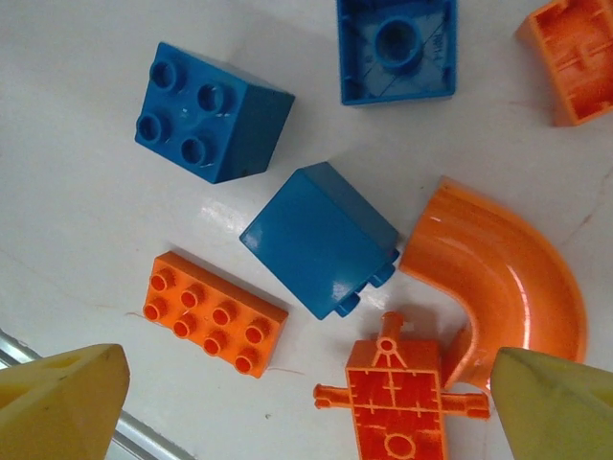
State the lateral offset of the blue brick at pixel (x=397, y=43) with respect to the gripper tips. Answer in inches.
Right: 1.0 in
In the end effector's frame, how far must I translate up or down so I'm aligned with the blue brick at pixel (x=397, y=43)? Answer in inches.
Up: 2.8 in
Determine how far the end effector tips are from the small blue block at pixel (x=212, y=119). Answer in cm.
About 7.3 cm
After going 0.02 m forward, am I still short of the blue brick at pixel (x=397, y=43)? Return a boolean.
True
